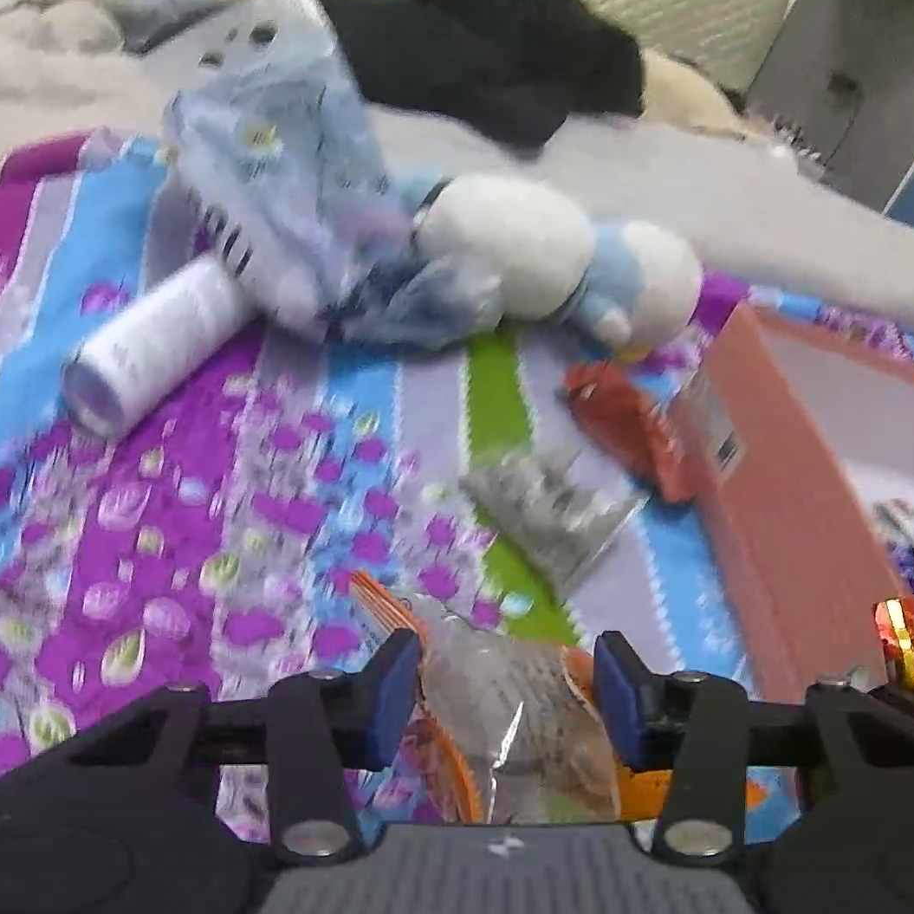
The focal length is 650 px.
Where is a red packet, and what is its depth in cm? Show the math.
Position in the image: (624, 432)
Endpoints: (609, 455), (659, 408)
Size in the image = √((659 − 609)² + (455 − 408)²) = 69 px
True size ≈ 4.9 cm
Depth = focal length × true size ÷ size in the image = 650 × 4.9 ÷ 69 = 46.2 cm
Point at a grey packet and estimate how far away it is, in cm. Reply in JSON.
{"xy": [550, 506], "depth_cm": 37.6}
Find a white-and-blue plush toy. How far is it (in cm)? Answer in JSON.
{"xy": [554, 255], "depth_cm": 45.1}
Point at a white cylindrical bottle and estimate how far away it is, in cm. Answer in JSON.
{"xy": [152, 346], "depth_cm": 32.1}
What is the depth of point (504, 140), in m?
0.677
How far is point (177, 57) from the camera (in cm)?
35.6
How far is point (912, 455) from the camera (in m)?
0.576
